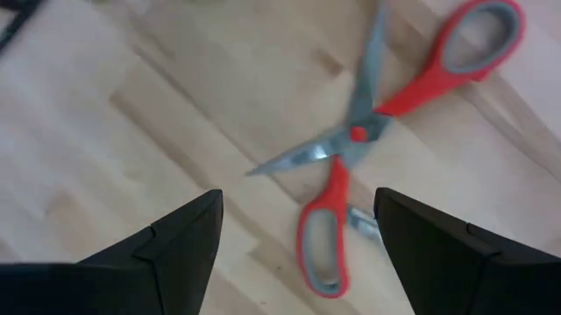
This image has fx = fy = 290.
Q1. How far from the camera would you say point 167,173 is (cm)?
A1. Maybe 21.6 cm.

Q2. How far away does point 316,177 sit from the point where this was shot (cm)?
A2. It's about 19.8 cm away.

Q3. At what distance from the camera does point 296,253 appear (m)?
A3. It's about 0.213 m away.

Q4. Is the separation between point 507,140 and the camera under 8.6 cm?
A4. no

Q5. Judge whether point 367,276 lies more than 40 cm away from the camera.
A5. no

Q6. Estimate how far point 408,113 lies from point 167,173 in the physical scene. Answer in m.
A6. Looks like 0.174 m.

